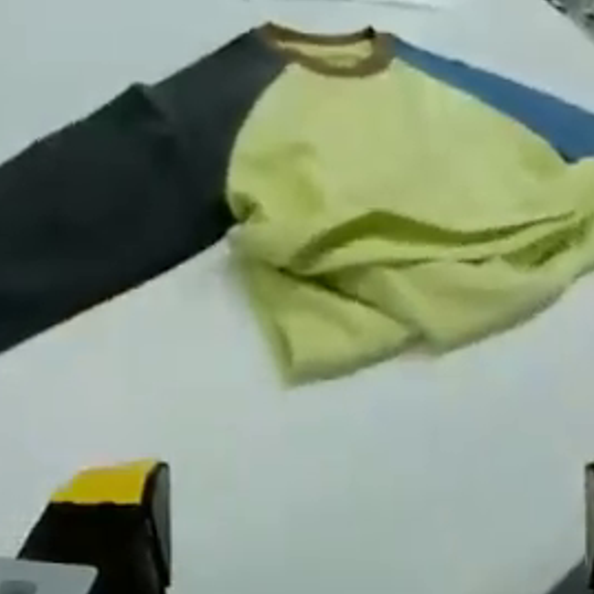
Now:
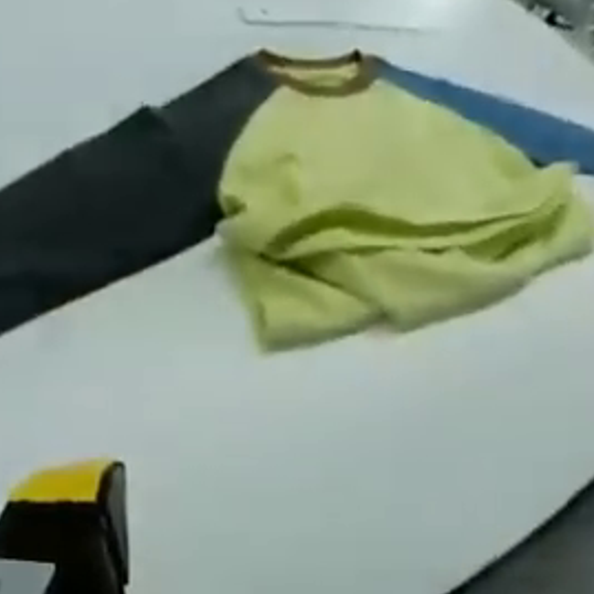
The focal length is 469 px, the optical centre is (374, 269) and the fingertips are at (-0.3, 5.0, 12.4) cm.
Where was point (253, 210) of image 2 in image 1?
[269, 215]
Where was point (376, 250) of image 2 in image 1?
[413, 263]
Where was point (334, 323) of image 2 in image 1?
[365, 348]
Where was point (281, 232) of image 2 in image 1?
[308, 244]
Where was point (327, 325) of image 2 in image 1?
[358, 351]
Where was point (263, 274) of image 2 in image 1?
[283, 291]
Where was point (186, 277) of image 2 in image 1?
[194, 292]
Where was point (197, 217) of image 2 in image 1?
[201, 219]
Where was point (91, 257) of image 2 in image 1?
[83, 268]
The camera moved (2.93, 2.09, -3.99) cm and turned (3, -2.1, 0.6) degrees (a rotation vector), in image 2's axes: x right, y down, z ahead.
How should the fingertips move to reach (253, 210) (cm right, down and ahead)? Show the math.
Same point in image 1: (269, 215)
Lens distortion: small
With the camera's turn undone = (269, 215) rotated by (-3, 2.1, -0.6) degrees = (287, 241)
Disparity in x = 287 − 253 = 34 px
Pixels from centre = 287 − 374 = -87 px
Depth = (focal length × move right − pixels from centre × move ahead) ÷ disparity = (469 × 2.93 − (-87) × (-3.99)) ÷ 34 = (1374.17 − 347.13) ÷ 34 = 1027.04 ÷ 34 = 30.2 cm
Right of the camera ≈ -8.1 cm
Down from the camera ≈ -3.9 cm
Offset = (right, down, depth) − fingertips = (-8.1, -3.9, 30.2) − (-0.3, 5.0, 12.4) = (-7.8, -8.9, 17.8) cm
Would closing now pinch that exact spot? no
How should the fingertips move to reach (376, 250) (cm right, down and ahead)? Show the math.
Same point in image 1: (413, 263)
Lens distortion: small
With the camera's turn undone = (413, 263) rotated by (-3, 2.1, -0.6) degrees = (430, 287)
Disparity in x = 430 − 376 = 54 px
Pixels from centre = 430 − 374 = 56 px
Depth = (focal length × move right − pixels from centre × move ahead) ÷ disparity = (469 × 2.93 − 56 × (-3.99)) ÷ 54 = (1374.17 − (-223.44)) ÷ 54 = 1597.61 ÷ 54 = 29.6 cm
Right of the camera = (x − centre x) × depth ÷ focal length = (376 − 374) × 29.6 ÷ 469 = 0.1 cm
Down from the camera = (y − centre y) × depth ÷ focal length = (250 − 269) × 29.6 ÷ 469 = -1.2 cm
Offset = (right, down, depth) − fingertips = (0.1, -1.2, 29.6) − (-0.3, 5.0, 12.4) = (0.4, -6.2, 17.2) cm
Would closing now pinch that exact spot? no
